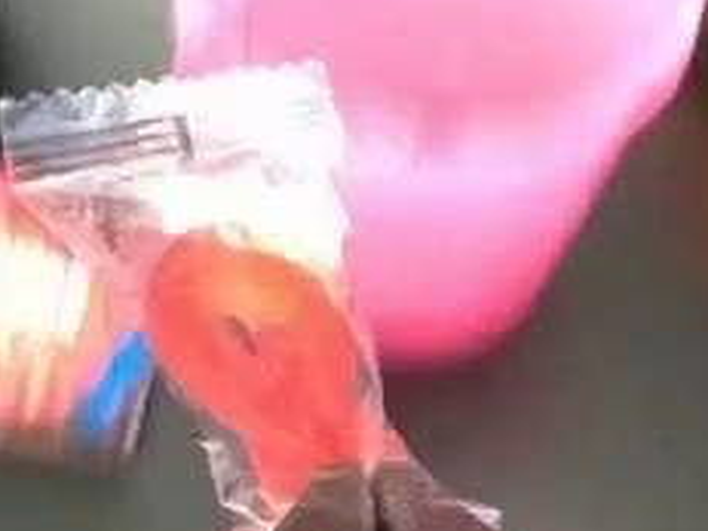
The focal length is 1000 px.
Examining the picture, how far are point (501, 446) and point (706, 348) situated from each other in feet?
0.27

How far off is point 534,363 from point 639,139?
0.371 feet

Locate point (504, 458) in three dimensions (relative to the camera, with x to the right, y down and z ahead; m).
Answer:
(0.048, 0.062, 0.320)

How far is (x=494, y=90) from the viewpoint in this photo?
0.38 m

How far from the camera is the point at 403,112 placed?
0.39 metres

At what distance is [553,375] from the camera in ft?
1.11

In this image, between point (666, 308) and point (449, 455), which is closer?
point (449, 455)

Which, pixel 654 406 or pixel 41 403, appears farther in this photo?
pixel 654 406

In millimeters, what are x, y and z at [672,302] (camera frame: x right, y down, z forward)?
(111, 14, 357)

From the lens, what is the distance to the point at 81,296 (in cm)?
32.2

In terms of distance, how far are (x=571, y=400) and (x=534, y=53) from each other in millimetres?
122

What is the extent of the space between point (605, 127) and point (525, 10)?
0.12 m

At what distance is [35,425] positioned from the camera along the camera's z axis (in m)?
0.31

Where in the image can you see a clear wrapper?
(228, 320)

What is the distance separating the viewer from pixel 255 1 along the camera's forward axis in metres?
0.33

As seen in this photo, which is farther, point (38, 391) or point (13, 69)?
point (13, 69)

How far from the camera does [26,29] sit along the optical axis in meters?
0.44

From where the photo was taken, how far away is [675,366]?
0.34 metres
